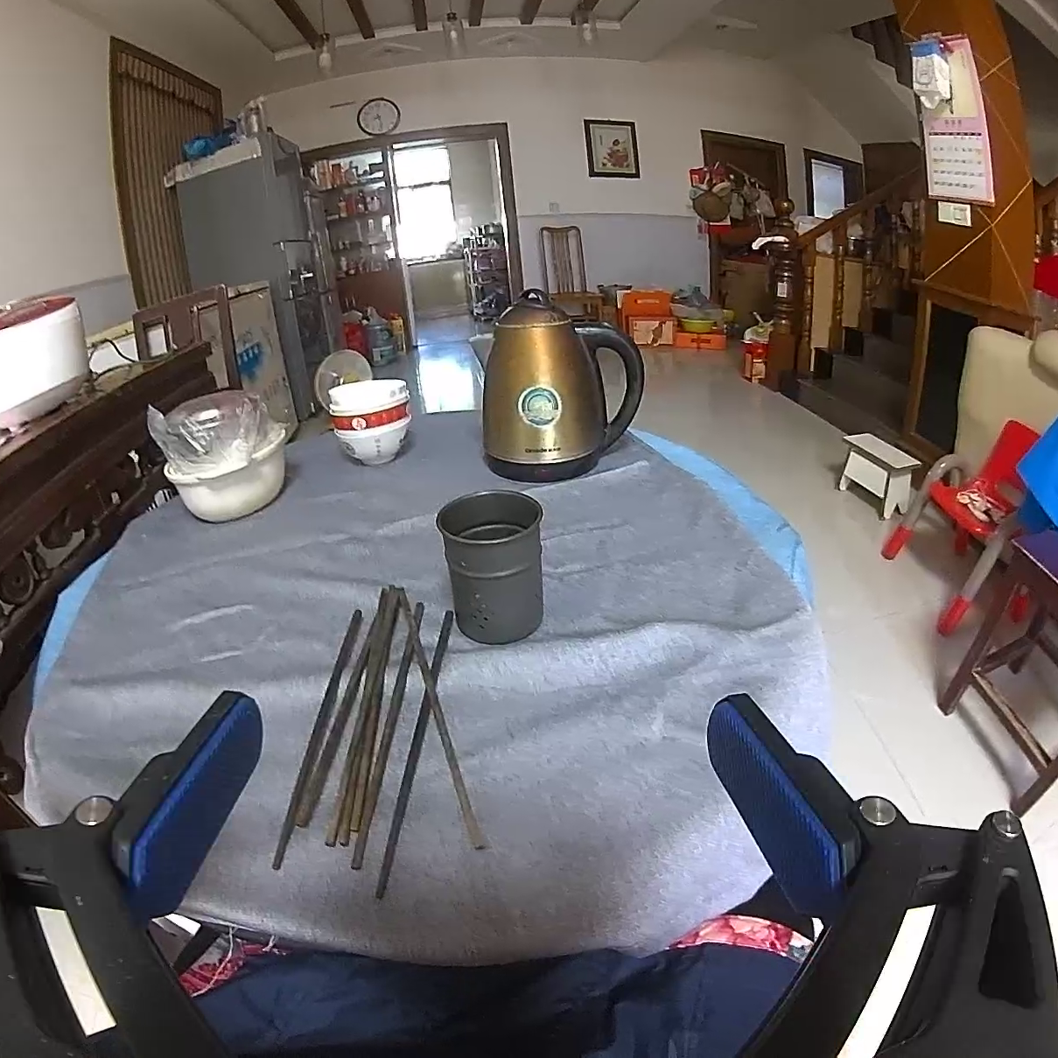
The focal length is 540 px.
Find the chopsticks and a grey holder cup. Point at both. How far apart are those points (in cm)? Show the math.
Chopsticks: at (385, 726), depth ≈ 36.0 cm
Grey holder cup: at (492, 564), depth ≈ 38.6 cm
Offset in the image plane ≈ 13.7 cm
Depth offset = 38.6 − 36.0 = 2.6 cm
Distance = √(offset in the image plane² + depth offset²) = √(13.7² + 2.6²) = 13.9 cm
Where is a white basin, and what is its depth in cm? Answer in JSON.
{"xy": [227, 481], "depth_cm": 63.5}
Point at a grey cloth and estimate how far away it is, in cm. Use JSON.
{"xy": [604, 709], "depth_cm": 35.4}
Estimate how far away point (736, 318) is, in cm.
412.9
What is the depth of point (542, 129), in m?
3.650
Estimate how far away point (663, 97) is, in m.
3.428
